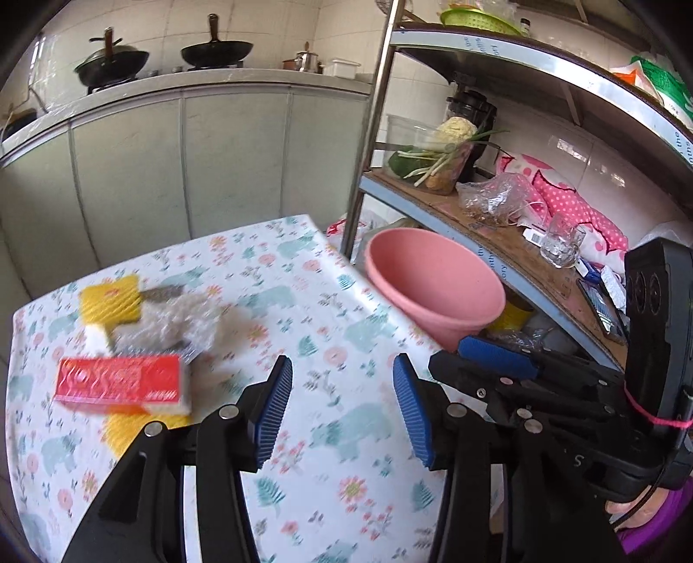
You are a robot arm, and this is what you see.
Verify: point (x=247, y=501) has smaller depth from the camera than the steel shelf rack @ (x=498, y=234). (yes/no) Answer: yes
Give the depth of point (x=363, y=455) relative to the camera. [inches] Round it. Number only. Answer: 7
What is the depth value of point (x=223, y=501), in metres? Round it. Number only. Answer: 0.04
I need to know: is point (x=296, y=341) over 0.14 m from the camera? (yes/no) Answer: yes
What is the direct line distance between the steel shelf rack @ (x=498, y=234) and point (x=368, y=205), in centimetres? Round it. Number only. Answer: 84
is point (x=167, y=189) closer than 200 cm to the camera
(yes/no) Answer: yes
